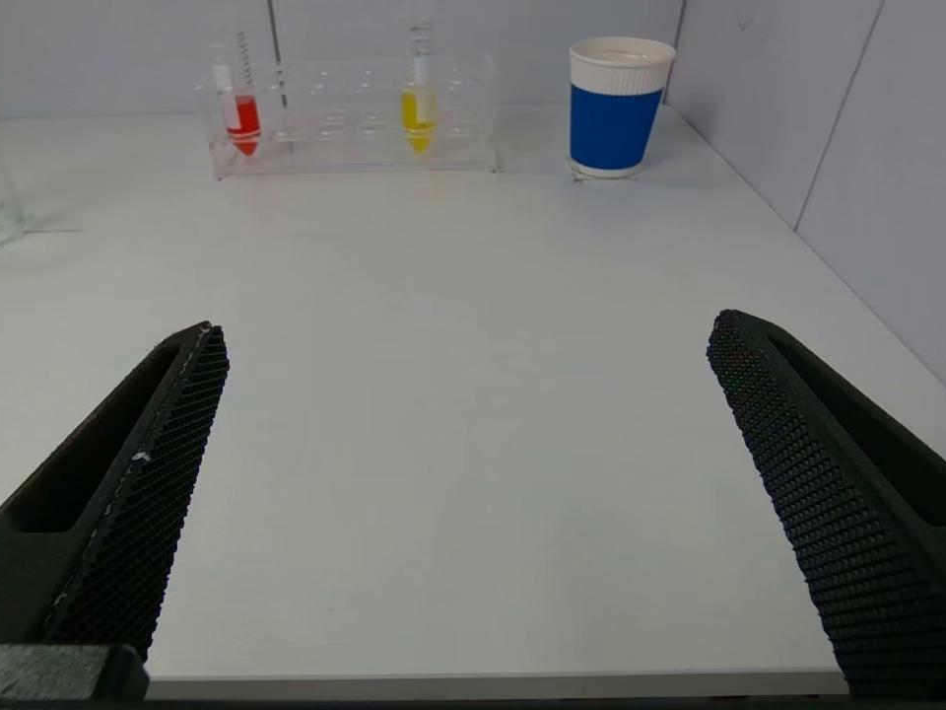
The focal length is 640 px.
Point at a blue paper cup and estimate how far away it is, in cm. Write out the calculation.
Pixel: (622, 65)
Edge pixels: (571, 107), (657, 108)
Size in pixels = √((657 - 571)² + (108 - 107)²) = 86 px
Physical size ≈ 6.3 cm
Distance from the camera = focal length · physical size / size in pixels = 640 · 6.3 / 86 = 46.9 cm
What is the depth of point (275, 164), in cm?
53.9
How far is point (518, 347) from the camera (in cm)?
34.5
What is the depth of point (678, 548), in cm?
24.4
